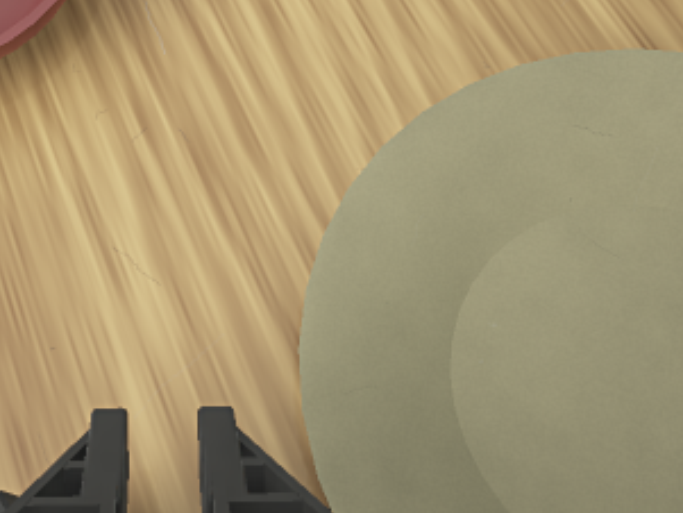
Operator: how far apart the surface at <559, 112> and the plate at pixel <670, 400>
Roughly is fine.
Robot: ~7 centimetres
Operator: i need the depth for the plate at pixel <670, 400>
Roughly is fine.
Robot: ~21 centimetres
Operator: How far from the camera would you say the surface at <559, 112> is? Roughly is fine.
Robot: ~22 centimetres
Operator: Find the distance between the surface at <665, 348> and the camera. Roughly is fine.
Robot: ~21 centimetres
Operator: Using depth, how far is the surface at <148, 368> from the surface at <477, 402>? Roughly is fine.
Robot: ~7 centimetres
